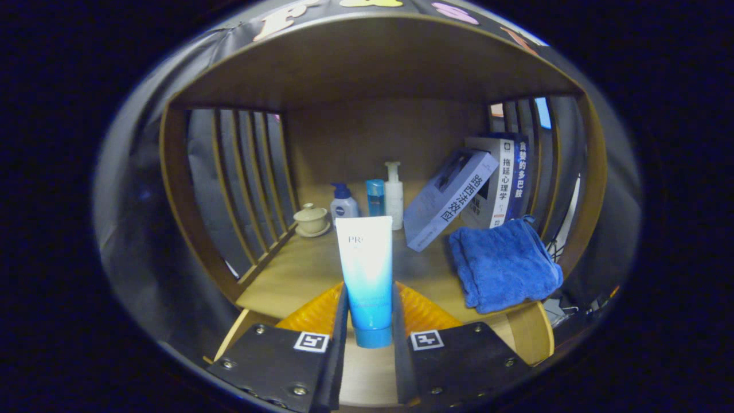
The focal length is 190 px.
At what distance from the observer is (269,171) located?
0.375 metres

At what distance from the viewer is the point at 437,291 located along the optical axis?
0.837 ft

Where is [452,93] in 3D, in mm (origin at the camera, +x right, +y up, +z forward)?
(182, 310, 307)

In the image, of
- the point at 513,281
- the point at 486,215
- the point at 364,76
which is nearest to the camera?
the point at 513,281

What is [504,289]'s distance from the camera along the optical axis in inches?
6.82

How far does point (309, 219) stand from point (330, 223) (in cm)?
9.0

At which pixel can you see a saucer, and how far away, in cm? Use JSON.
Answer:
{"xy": [313, 234], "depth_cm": 43.6}

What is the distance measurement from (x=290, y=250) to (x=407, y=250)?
0.844 ft

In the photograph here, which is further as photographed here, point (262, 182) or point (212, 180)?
point (212, 180)

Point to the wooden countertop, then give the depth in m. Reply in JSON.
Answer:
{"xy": [297, 269], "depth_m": 0.326}

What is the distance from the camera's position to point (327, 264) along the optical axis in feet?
1.131

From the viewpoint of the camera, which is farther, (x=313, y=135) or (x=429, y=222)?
(x=313, y=135)

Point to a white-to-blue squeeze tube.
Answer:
(367, 275)

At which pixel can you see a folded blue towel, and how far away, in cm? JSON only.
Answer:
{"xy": [504, 265], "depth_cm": 20.7}

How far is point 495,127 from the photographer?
0.364 metres

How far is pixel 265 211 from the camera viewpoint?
0.370 m

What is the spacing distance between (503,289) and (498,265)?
45mm

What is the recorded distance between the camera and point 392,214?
44.2 centimetres

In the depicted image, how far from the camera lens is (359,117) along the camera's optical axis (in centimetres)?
40.0

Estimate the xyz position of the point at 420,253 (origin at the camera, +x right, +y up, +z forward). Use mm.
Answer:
(98, -90, 360)

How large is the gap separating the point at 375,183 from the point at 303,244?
23.0 centimetres
